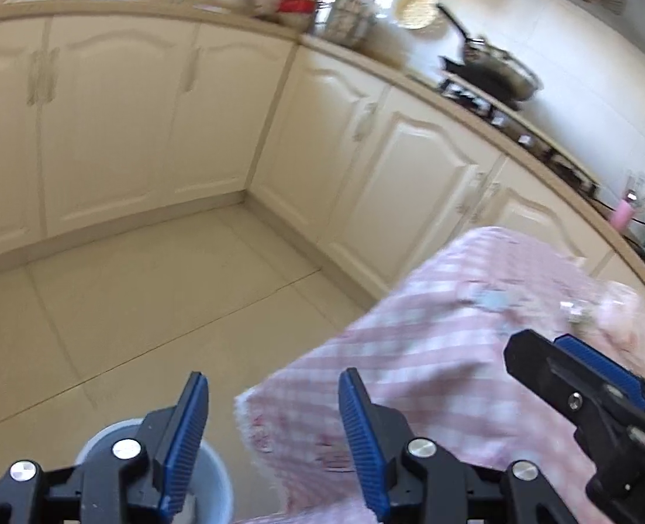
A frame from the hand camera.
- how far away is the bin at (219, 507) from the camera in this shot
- 453 millimetres
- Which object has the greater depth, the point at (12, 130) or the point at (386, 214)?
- The point at (386, 214)
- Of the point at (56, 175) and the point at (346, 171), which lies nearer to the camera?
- The point at (56, 175)
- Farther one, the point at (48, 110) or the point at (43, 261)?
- The point at (43, 261)
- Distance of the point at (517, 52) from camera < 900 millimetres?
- No
